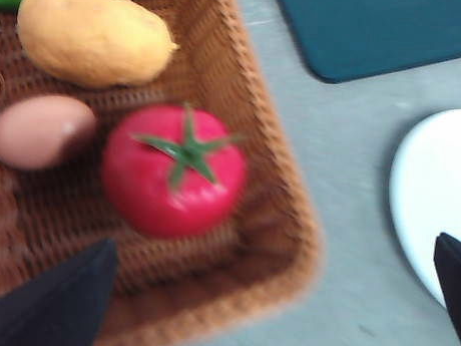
If a wiper moved leftward across the whole photo, which would it pass later, the egg at pixel (39,132) or the tomato at pixel (172,168)? The egg
To push the tomato at pixel (172,168) away from the egg at pixel (39,132), which side of the tomato at pixel (172,168) does my hand go on, right or left, from the camera's view? Left
